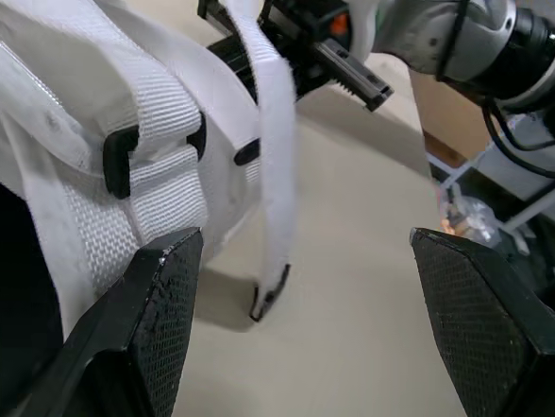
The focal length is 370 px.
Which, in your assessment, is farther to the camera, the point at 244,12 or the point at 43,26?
the point at 244,12

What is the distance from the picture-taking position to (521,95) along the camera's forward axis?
26.9 centimetres

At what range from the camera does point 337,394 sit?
5.23 inches

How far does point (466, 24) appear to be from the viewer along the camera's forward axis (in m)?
0.235

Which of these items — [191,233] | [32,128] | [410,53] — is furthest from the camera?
[410,53]

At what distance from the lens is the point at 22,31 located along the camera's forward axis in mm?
70

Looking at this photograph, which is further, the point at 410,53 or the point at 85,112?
the point at 410,53

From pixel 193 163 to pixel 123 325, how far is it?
5.0 cm

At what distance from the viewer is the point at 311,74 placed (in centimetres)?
20.5

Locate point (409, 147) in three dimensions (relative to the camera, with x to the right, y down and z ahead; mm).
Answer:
(108, -49, 306)

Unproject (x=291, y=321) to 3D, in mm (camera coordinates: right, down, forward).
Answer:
(5, 44, 144)

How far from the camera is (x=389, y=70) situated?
410mm

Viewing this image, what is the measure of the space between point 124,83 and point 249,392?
0.321 ft

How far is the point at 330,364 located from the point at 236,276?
4.9 cm

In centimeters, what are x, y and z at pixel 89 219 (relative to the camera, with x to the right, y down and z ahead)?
(-3.8, 0.2, 7.5)

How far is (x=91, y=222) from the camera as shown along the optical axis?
0.075m

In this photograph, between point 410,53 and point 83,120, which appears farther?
point 410,53

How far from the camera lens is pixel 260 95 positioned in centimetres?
10.0

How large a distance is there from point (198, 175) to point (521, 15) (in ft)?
0.854

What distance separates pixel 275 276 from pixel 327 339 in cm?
4.2

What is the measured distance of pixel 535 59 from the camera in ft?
0.824

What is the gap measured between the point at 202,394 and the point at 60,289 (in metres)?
0.059

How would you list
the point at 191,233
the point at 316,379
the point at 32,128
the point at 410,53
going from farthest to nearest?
1. the point at 410,53
2. the point at 316,379
3. the point at 191,233
4. the point at 32,128
